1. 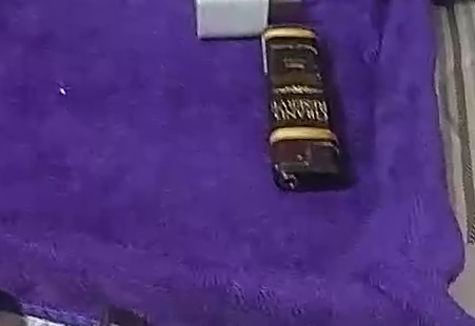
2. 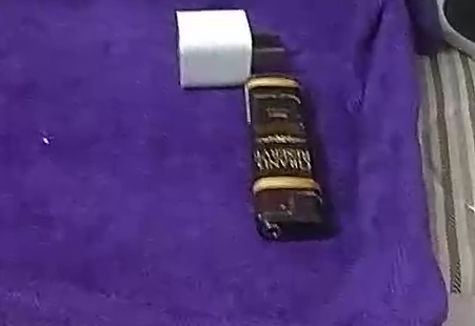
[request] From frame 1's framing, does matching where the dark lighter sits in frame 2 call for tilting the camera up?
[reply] yes
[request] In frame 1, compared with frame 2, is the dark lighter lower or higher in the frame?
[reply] higher
